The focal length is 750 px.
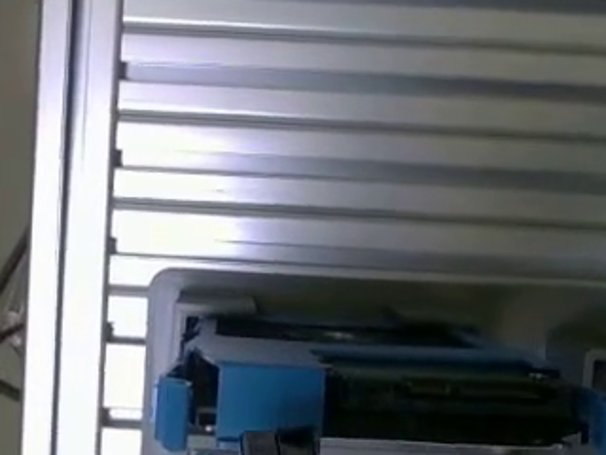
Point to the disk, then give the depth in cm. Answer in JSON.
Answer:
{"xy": [385, 400], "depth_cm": 19.4}

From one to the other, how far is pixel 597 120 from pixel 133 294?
0.230 meters

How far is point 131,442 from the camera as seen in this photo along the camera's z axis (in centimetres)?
34.5

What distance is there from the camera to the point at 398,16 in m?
0.356

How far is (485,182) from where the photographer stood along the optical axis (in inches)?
14.13

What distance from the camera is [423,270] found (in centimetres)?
35.7

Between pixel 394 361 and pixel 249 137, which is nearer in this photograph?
pixel 394 361

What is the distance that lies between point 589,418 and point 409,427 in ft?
0.149

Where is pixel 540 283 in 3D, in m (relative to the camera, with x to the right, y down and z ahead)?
(0.108, 0.026, 0.361)

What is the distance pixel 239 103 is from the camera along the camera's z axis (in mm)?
350

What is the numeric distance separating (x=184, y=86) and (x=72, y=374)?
14.4cm

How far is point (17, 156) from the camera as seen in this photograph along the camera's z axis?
1.089 metres

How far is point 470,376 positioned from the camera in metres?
0.205

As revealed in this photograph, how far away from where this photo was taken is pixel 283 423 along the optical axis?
7.37 inches

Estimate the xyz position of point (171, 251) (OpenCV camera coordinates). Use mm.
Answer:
(-62, 11, 347)

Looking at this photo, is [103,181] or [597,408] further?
[103,181]

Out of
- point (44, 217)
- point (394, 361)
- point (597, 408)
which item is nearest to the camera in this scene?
point (597, 408)

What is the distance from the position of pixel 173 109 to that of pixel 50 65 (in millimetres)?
62
